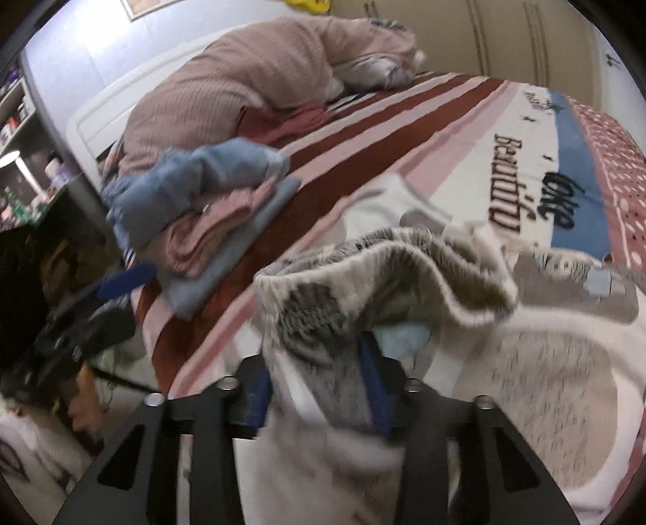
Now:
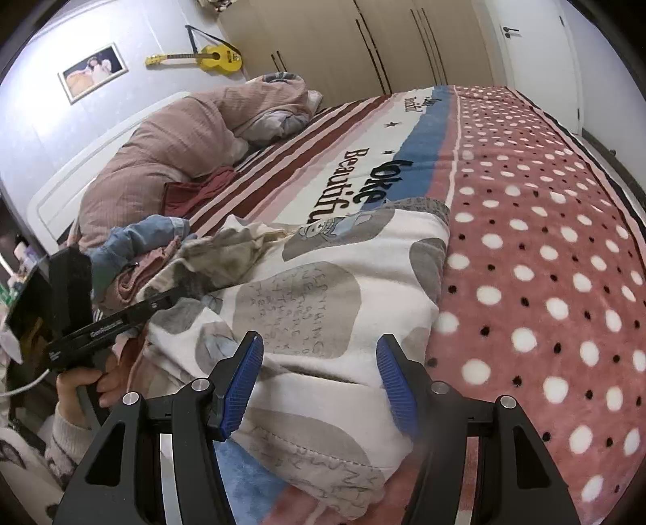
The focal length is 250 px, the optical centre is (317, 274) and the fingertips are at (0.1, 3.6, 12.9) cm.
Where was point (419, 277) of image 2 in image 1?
out of view
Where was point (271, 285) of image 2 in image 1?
[536, 359]
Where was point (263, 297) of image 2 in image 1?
[514, 375]
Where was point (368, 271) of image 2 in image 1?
[625, 368]
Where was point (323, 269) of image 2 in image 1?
[594, 354]
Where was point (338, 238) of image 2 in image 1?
[599, 305]
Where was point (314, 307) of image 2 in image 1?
[577, 407]
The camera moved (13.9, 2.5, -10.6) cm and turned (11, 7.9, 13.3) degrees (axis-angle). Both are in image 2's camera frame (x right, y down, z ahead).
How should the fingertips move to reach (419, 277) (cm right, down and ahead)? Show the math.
Match in image 1: out of view, so can't triangulate
Estimated depth ≈ 14.6 cm
Right of the camera ≈ 6.3 cm
Down from the camera ≈ 0.2 cm
From the fingertips = (right, down, depth) − fingertips = (6.3, 0.2, 14.6) − (0.1, 3.6, 12.9) = (6.2, -3.4, 1.7) cm
Between the fingers? no
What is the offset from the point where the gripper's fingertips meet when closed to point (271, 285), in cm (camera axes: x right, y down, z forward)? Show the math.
Match in image 1: (536, 359)
Lens distortion: too large to triangulate
Estimated depth ≈ 19.8 cm
Right of the camera = (x − centre x) × depth ÷ focal length = (271 − 317) × 19.8 ÷ 250 = -3.6 cm
Down from the camera = (y − centre y) × depth ÷ focal length = (285 − 274) × 19.8 ÷ 250 = 0.9 cm
From the fingertips = (right, down, depth) − fingertips = (-3.6, 0.9, 19.8) − (0.1, 3.6, 12.9) = (-3.7, -2.7, 6.9) cm
Between the fingers? no
